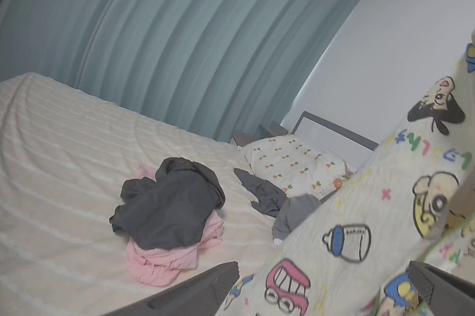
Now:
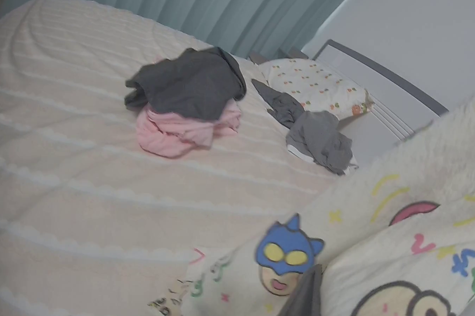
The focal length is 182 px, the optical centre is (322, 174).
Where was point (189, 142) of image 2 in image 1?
[176, 269]
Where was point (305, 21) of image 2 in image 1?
[280, 95]
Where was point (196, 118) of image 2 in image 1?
[179, 247]
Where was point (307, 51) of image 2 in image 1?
[286, 124]
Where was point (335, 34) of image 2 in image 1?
[309, 106]
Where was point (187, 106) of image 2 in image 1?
[168, 236]
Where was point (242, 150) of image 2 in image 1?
[228, 261]
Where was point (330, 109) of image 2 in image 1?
[311, 190]
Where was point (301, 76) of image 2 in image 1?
[282, 156]
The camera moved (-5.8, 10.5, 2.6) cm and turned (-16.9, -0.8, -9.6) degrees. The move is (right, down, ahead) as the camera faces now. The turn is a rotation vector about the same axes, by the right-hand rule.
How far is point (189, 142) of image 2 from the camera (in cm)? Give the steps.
Same point in image 1: (176, 269)
Lens distortion: too large to triangulate
Estimated depth ≈ 28.0 cm
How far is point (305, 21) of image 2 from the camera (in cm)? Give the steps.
Same point in image 1: (280, 95)
Lens distortion: too large to triangulate
Estimated depth ≈ 124.4 cm
